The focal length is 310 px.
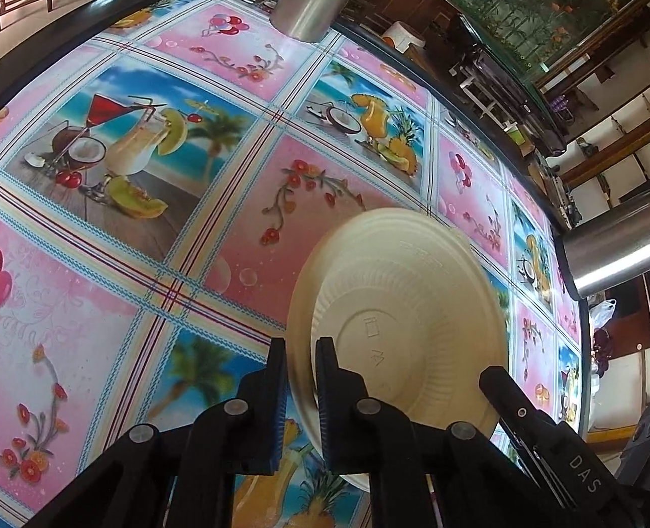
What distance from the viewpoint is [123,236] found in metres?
0.13

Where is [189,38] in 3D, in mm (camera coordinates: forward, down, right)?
(197, -197, -112)

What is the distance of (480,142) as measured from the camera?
0.38 metres

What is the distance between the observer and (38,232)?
106 millimetres

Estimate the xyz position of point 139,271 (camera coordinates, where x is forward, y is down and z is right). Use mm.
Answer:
(130, 3, -89)

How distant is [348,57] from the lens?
299mm

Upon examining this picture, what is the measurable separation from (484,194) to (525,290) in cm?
12.4

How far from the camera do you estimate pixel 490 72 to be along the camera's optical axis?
128.0 centimetres

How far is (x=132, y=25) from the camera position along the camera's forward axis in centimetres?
17.3

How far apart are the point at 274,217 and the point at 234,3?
0.938 ft

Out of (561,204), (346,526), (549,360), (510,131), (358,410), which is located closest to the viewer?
(358,410)

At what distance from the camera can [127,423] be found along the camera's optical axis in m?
0.10

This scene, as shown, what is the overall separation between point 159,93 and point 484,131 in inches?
17.57

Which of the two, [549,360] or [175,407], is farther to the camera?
[549,360]

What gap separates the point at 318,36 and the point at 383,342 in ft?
1.04

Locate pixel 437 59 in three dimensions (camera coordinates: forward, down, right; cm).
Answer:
(177.6, -147.2, 84.8)

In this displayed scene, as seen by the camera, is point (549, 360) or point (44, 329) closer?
point (44, 329)

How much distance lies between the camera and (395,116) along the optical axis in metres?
0.29

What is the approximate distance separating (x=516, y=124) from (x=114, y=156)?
7.042 feet

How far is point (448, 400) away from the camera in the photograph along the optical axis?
6.08 inches

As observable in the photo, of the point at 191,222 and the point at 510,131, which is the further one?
the point at 510,131

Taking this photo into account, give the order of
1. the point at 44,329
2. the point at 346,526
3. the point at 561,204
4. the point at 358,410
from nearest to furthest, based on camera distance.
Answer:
the point at 358,410
the point at 44,329
the point at 346,526
the point at 561,204

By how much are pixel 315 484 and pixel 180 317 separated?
0.11 meters
